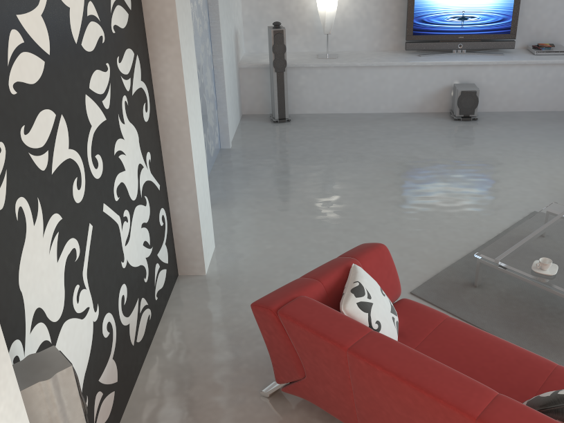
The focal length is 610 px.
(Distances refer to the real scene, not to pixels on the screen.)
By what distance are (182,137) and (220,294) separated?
1.11 meters

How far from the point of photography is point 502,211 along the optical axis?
516cm

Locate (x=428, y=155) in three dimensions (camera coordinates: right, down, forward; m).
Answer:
(1.54, -0.59, 6.35)

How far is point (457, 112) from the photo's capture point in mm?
7240

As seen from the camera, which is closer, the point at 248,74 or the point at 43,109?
the point at 43,109

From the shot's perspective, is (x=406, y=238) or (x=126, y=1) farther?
(x=406, y=238)

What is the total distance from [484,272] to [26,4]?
3.36m

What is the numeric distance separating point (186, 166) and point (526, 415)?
265 cm

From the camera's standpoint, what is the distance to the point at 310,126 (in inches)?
287

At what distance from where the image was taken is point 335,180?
5.88 metres

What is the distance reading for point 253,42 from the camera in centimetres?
795

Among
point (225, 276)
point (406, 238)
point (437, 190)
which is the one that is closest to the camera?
point (225, 276)

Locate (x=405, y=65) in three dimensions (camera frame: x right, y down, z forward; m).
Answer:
(1.48, -1.76, 7.30)

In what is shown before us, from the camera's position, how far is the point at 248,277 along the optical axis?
4433 millimetres

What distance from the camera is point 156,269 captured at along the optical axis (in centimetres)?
393

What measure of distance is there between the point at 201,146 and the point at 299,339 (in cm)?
197

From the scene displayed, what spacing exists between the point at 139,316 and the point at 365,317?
139 centimetres

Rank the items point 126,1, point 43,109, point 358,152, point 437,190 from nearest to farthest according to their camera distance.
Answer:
1. point 43,109
2. point 126,1
3. point 437,190
4. point 358,152

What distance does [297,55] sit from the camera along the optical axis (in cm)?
776

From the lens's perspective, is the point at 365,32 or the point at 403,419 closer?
the point at 403,419

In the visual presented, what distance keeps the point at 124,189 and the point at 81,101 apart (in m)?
0.69

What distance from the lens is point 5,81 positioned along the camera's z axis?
212 cm

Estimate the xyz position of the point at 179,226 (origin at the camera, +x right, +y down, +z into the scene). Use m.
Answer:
(-0.71, 0.10, 4.32)
